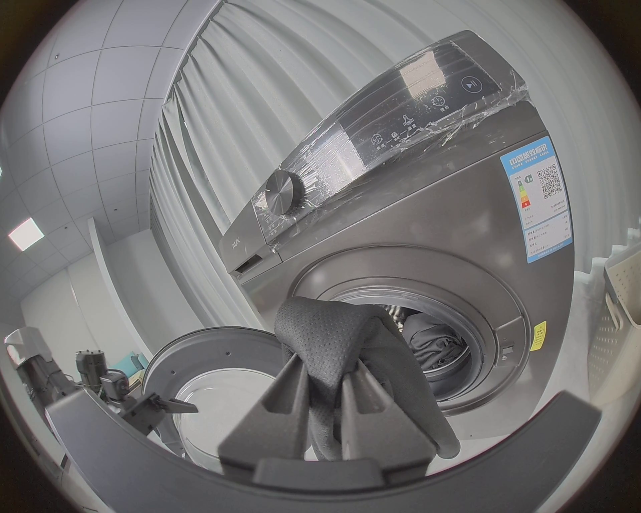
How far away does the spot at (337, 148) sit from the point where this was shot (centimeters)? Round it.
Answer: Depth: 17 cm.
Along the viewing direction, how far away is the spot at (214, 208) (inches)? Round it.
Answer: Its depth is about 48 in.
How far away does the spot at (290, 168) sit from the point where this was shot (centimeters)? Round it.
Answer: Roughly 21 cm from the viewpoint.
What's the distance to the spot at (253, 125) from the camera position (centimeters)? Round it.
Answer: I'd estimate 81 cm.
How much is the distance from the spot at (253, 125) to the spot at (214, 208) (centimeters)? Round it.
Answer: It's about 72 cm.
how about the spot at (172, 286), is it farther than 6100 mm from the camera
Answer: no
